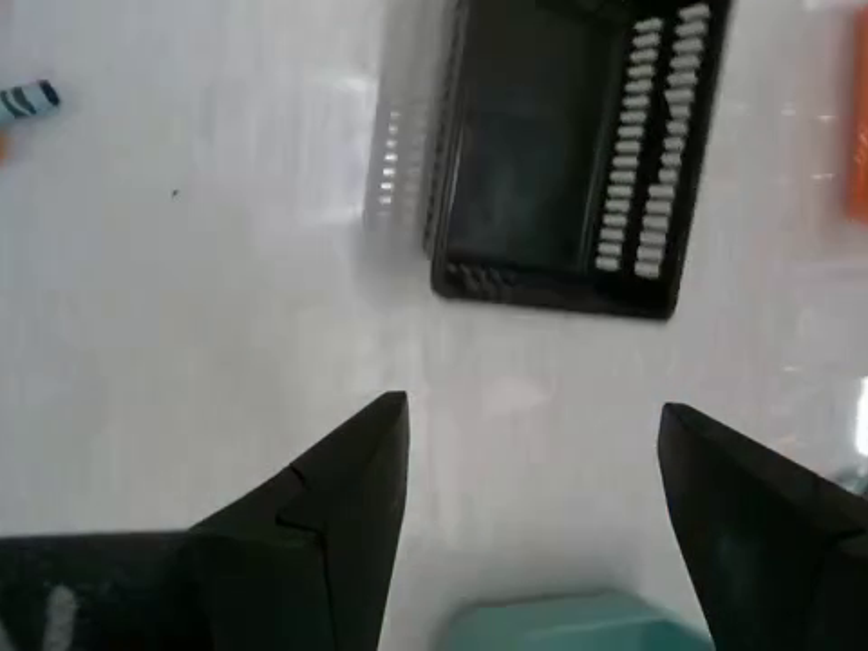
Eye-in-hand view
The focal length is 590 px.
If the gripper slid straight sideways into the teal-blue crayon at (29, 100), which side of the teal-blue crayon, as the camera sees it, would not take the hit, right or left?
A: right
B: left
B: left
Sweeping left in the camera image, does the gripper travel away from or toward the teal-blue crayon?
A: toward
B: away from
A: toward
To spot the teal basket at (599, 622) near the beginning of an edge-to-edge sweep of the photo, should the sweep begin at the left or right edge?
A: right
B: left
A: right
